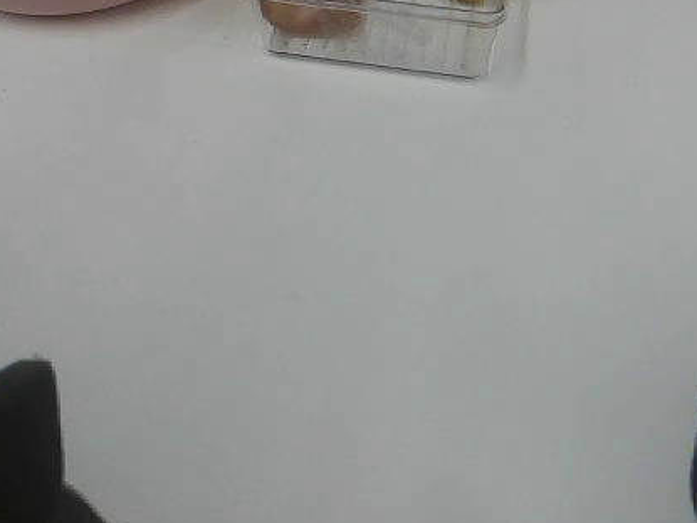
Q: ok so the spot at pixel (x=603, y=456) and the spot at pixel (x=301, y=179), which one is further away from the camera in this shot
A: the spot at pixel (x=301, y=179)
Q: Out of the spot at pixel (x=170, y=153) and the spot at pixel (x=553, y=488), which one is the farther away?
A: the spot at pixel (x=170, y=153)
Q: What's the z-distance of the spot at pixel (x=612, y=137) from the camera? Round it.
A: about 0.42 m
Q: Camera distance of the spot at pixel (x=459, y=276)? Round it.
A: about 0.38 m
Q: Distance of the spot at pixel (x=195, y=424) from the lens? Round it.
A: about 0.34 m
